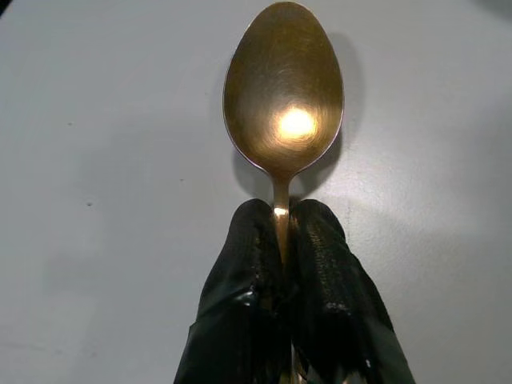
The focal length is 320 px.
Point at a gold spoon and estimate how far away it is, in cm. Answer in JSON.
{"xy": [285, 103], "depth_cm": 10.8}
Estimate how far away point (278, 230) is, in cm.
9.6
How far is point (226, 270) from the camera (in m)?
0.067
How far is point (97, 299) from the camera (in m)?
0.119
